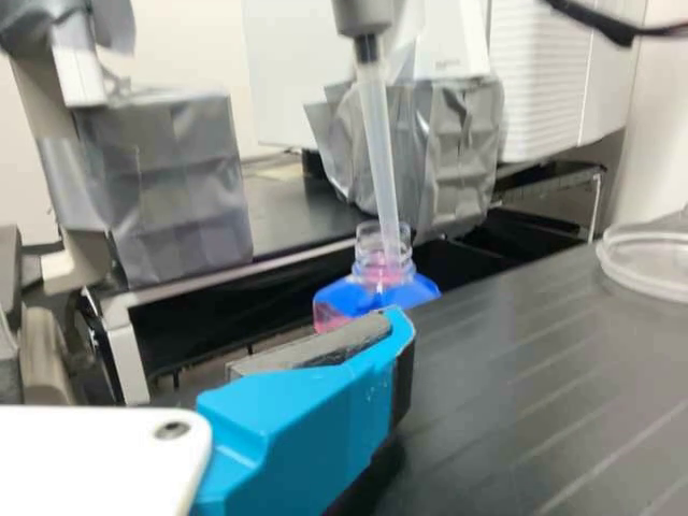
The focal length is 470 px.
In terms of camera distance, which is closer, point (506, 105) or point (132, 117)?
point (132, 117)

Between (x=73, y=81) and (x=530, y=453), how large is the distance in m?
0.27

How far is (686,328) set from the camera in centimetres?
23.4

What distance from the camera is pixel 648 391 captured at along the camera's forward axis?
0.19 m

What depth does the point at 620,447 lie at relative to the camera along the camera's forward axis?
0.16m

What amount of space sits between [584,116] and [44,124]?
0.50 metres

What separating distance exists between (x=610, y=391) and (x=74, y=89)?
0.948 ft

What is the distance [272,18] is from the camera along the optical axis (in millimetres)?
607

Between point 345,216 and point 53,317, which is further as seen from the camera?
point 345,216

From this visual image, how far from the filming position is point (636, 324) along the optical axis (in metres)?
0.24

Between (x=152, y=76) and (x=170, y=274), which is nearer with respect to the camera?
(x=170, y=274)

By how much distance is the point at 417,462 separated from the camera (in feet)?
0.53

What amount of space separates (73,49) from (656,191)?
73.2 centimetres

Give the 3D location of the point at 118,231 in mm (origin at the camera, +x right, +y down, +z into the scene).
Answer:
(-138, -17, 291)

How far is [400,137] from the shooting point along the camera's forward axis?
0.39 meters

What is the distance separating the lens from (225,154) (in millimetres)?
312

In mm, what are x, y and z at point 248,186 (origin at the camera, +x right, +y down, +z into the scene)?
(-130, -99, 643)

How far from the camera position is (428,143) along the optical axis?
370 mm

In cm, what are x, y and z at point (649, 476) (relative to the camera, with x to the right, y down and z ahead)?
(9.7, 6.9, 15.0)

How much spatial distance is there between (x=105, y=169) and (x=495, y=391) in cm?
24.4

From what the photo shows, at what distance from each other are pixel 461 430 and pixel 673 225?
0.27m

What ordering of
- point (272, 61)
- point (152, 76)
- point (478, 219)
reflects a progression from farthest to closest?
point (152, 76) → point (272, 61) → point (478, 219)

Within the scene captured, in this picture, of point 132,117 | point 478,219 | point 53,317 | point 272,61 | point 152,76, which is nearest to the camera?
point 132,117
